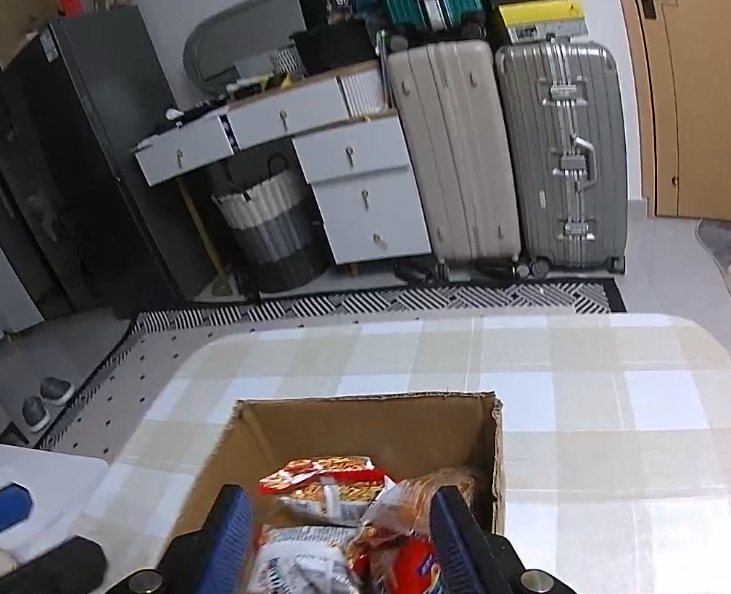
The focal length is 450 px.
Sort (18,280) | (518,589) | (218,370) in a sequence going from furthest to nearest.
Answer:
(18,280) → (218,370) → (518,589)

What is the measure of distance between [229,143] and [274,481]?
56.82 inches

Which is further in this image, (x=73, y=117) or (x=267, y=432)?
(x=73, y=117)

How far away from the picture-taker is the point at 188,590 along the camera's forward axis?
0.218 feet

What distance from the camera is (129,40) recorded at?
1.603 metres

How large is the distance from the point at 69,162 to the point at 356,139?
51.70 inches

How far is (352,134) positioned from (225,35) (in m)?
0.847

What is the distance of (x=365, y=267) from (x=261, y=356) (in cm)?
127.7

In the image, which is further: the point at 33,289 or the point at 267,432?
the point at 33,289

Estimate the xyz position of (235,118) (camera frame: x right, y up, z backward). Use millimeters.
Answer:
(-439, 647, -1441)

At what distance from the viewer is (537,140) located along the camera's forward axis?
1.239 m

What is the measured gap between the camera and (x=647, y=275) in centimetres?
140.1

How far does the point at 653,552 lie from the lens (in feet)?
0.778

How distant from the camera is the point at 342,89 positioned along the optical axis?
4.336 feet

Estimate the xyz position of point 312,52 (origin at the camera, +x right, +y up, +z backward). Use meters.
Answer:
(-0.161, 0.833, -1.332)

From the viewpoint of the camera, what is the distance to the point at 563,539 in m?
0.272

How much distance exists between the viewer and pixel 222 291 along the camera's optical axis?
200.3 cm

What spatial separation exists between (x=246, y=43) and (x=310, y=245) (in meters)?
0.934

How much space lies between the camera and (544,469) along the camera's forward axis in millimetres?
329

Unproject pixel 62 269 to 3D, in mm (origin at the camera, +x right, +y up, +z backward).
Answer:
(-1710, 243, -2124)

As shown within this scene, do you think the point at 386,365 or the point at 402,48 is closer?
the point at 386,365

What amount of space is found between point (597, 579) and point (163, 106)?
87.36 inches

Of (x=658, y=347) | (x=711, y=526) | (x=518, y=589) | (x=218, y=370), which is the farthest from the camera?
(x=218, y=370)
